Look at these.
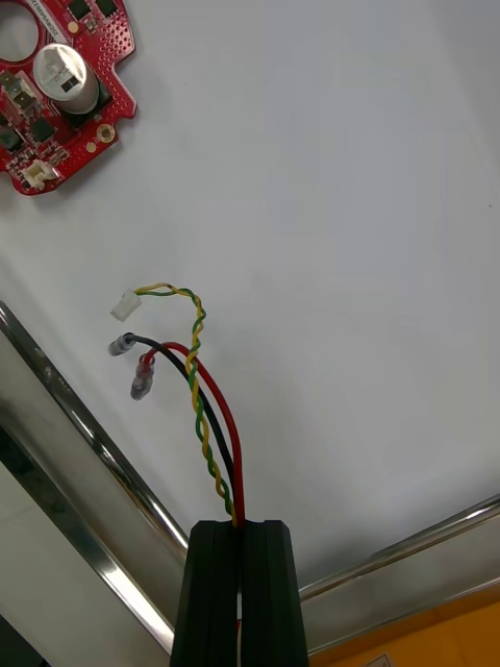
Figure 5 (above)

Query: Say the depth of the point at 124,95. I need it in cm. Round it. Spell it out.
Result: Fourteen centimetres.
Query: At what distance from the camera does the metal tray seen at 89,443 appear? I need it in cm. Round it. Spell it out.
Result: Eighteen centimetres.
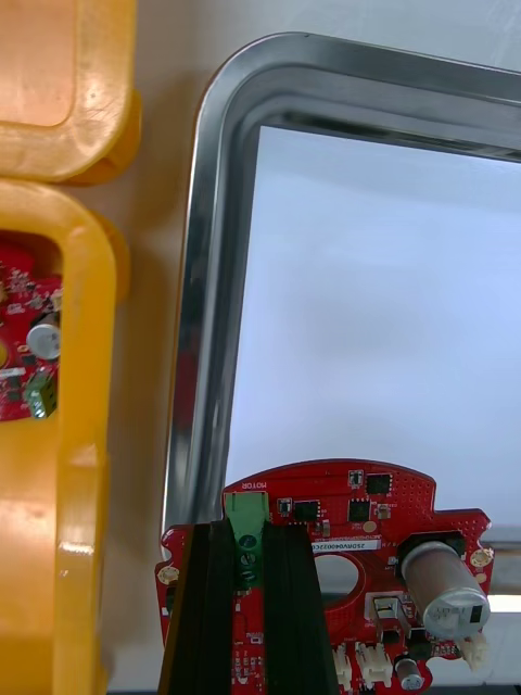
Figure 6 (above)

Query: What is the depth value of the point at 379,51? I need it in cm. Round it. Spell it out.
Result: Sixteen centimetres.
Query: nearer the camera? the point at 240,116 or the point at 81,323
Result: The point at 81,323.
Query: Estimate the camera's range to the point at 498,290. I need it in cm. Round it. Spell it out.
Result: Twenty-two centimetres.
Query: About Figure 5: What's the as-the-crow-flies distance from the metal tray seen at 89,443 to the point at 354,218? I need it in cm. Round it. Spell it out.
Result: Fourteen centimetres.
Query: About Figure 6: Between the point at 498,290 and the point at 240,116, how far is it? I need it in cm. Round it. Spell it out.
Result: Sixteen centimetres.
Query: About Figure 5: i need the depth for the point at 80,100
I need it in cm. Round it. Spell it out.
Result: Thirteen centimetres.
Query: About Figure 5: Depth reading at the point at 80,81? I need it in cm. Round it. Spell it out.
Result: Twelve centimetres.
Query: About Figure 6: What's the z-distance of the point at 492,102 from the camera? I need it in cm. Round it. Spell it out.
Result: Seventeen centimetres.
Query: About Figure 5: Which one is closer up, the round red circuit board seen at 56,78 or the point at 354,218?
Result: The round red circuit board seen at 56,78.
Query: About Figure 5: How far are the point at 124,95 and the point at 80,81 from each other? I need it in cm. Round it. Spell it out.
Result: Two centimetres.
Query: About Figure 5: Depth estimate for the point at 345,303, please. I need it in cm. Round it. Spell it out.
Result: Sixteen centimetres.
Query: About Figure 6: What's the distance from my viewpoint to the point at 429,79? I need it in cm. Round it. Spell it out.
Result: Sixteen centimetres.
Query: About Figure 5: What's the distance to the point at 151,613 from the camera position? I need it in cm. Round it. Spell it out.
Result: Seventeen centimetres.
